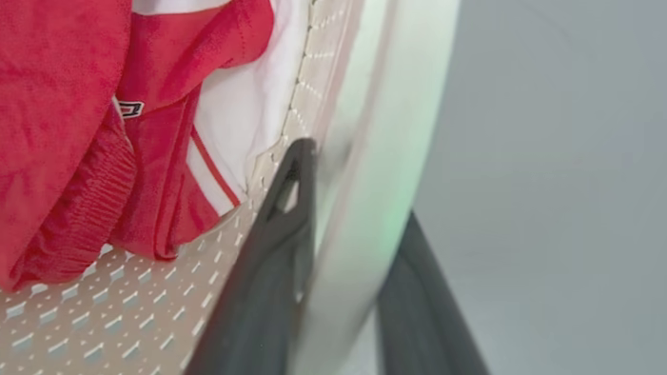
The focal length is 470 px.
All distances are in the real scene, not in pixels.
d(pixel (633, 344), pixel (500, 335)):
8.1 cm
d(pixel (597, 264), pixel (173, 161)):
24.4 cm
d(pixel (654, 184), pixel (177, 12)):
27.6 cm
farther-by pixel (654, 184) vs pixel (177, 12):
9.5 cm
